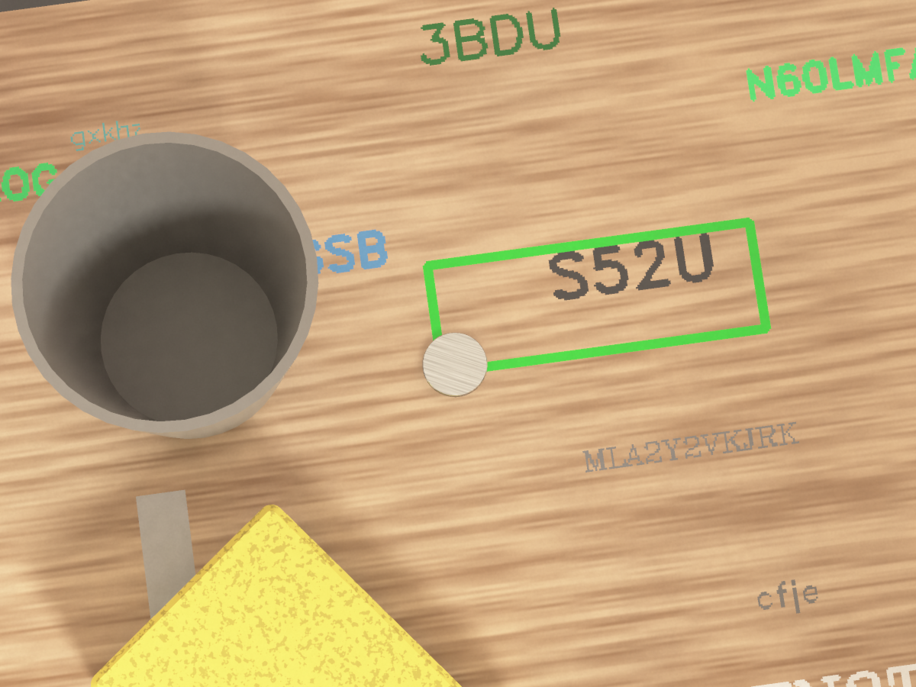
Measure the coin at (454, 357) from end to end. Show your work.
True size ≈ 1.9 cm
Edges: (454, 332), (454, 396)
Apparent size = 396 - 332 = 64 px
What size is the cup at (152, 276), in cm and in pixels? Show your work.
True size ≈ 8.1 cm
Edges: (29, 214), (300, 350)
Apparent size = sqrt((300 - 29)^2 + (350 - 214)^2) = 303 px
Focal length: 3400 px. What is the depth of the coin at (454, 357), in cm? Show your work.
Depth = focal length * true size / apparent size = 3400 * 1.9 / 64 = 100.9 cm
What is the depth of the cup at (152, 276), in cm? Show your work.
Depth = focal length * true size / apparent size = 3400 * 8.1 / 303 = 90.9 cm
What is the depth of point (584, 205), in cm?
98.5
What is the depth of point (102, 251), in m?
0.950
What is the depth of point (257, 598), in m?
0.925
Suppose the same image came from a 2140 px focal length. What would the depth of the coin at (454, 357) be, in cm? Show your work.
Depth = focal length * true size / apparent size = 2140 * 1.9 / 64 = 63.5 cm
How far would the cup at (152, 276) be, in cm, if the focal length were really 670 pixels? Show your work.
Depth = focal length * true size / apparent size = 670 * 8.1 / 303 = 17.9 cm
